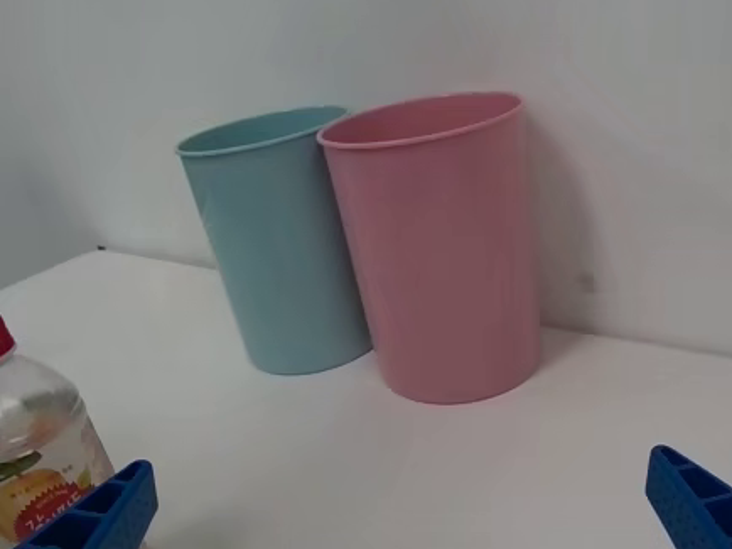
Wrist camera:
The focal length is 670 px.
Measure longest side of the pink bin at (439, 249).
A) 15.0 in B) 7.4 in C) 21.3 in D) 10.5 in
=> D)
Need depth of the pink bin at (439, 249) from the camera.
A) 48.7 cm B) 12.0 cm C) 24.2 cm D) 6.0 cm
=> A)
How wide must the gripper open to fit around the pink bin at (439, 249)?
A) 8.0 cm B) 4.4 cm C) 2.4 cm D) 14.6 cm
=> D)
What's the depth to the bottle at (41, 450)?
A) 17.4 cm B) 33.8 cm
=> B)
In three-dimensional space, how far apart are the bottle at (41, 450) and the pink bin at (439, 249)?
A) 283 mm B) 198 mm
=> A)
